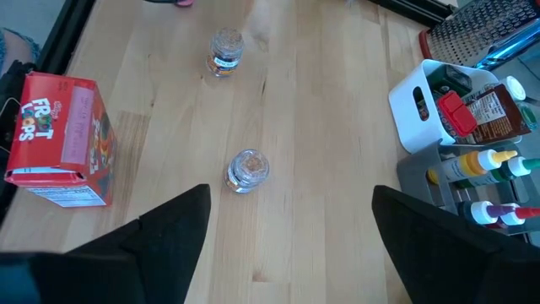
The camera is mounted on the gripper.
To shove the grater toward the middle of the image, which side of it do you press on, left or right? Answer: right
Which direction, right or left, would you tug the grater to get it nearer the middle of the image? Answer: left
